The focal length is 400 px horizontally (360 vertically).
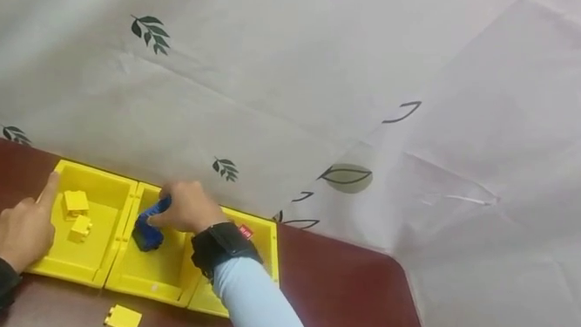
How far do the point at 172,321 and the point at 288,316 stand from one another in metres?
0.213

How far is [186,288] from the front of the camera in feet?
1.752

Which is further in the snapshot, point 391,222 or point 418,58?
point 391,222

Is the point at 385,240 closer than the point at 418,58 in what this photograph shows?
No

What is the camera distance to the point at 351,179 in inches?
28.32

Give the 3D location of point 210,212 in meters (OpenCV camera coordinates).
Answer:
(-0.094, 0.064, 0.469)

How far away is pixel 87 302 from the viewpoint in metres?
0.487

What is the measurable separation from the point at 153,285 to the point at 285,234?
34.0 centimetres

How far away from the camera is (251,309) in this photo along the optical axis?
0.403m

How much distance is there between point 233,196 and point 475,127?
39.9cm

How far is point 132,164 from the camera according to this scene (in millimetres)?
659

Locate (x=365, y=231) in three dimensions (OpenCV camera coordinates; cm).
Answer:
(14.7, 15.2, 84.0)

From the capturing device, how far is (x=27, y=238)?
41.0 centimetres

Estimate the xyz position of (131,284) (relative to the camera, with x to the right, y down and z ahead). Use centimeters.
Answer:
(-20.8, 17.7, 49.4)

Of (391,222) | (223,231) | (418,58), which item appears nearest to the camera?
(223,231)

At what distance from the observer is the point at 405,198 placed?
786 mm

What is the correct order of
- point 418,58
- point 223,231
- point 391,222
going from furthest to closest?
point 391,222 > point 418,58 > point 223,231

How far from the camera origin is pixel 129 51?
507 mm

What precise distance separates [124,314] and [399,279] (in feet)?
1.823

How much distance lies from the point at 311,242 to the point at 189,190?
370 mm

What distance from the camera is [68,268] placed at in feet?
1.523

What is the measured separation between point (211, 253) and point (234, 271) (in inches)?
1.52
